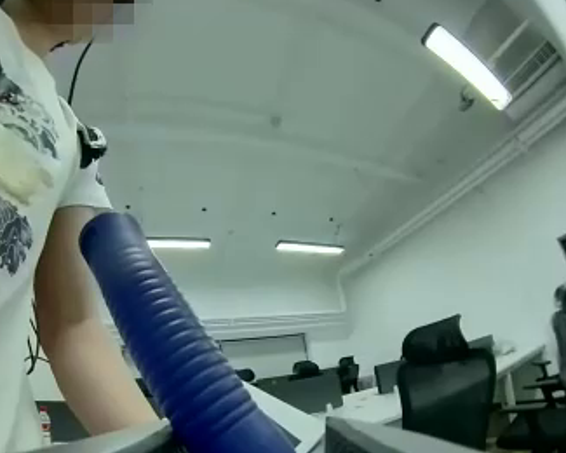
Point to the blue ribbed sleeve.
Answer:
(171, 342)

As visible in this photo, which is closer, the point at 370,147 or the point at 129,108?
the point at 129,108

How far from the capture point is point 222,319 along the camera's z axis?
4.516 meters

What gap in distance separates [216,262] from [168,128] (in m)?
2.838

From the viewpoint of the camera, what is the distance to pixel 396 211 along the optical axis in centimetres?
486.0

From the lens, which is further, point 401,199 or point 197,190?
point 401,199

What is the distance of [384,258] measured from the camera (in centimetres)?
502.4

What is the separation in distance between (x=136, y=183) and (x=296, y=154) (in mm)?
2240

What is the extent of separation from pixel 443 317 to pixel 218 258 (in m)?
4.155

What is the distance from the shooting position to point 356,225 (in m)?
5.277

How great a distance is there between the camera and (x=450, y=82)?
293.1 cm

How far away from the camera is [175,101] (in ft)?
8.810

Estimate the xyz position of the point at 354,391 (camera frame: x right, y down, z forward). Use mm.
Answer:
(1417, 2989, 4209)

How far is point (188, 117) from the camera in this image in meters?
2.881

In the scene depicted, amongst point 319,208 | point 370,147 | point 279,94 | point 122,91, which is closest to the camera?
point 122,91

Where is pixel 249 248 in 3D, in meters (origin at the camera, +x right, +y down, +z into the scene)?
(-0.673, 0.434, 5.351)

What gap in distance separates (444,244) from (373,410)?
3.359 metres

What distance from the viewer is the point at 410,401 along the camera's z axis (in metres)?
1.052
